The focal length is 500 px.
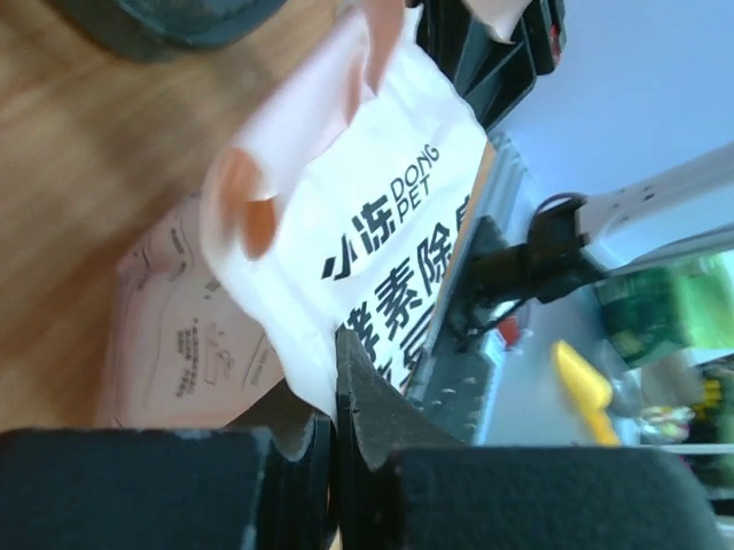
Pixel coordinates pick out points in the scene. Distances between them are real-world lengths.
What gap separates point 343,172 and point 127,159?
22.8 centimetres

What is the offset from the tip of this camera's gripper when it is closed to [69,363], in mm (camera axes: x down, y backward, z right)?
(29, -110, -152)

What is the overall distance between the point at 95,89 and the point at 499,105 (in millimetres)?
248

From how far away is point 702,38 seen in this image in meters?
0.640

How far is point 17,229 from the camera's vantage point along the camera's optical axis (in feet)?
0.836

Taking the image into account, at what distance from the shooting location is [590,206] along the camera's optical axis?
1.671 ft

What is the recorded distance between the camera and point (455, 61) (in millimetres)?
226

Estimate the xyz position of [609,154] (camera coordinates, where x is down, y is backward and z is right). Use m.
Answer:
(-0.186, -0.781, 0.371)

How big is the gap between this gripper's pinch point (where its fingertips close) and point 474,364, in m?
0.438

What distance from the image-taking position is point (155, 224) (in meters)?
0.316

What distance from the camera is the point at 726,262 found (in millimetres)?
827

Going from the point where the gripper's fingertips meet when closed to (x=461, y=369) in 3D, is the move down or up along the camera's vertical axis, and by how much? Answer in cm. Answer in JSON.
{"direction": "down", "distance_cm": 8.3}

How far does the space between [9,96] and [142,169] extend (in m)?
0.081

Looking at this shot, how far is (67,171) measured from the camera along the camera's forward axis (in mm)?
282

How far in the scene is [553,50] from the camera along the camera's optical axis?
25.2cm

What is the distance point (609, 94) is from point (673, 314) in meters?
0.366

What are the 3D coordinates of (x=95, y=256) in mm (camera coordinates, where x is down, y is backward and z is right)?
(-11, -283, -160)

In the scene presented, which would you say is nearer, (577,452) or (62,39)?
(577,452)

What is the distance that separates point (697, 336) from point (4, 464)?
36.81 inches

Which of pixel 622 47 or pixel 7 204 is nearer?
pixel 7 204

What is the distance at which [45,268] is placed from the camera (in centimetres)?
26.1

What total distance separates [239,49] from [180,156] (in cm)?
12.8

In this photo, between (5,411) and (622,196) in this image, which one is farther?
(622,196)

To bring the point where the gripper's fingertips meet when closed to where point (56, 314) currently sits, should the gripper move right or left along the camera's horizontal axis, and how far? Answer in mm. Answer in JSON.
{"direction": "left", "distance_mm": 159}

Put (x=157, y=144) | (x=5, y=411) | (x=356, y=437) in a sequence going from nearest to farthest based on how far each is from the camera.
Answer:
(x=356, y=437) → (x=5, y=411) → (x=157, y=144)

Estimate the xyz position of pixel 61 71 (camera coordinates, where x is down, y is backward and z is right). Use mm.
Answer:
(-126, -293, -188)

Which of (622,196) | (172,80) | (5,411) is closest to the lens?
(5,411)
